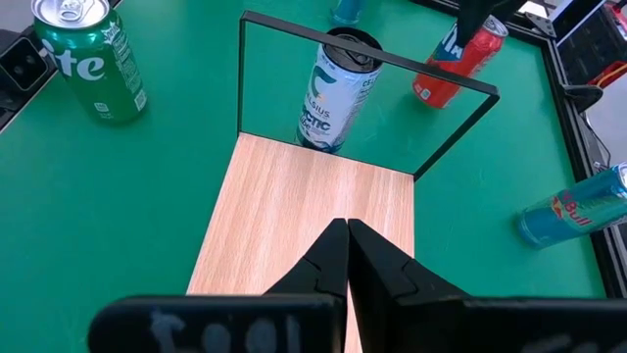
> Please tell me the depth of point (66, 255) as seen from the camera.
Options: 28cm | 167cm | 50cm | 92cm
28cm
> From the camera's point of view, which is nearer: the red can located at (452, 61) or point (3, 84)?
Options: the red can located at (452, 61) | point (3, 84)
point (3, 84)
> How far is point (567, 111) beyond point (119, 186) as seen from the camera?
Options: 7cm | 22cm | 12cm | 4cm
22cm
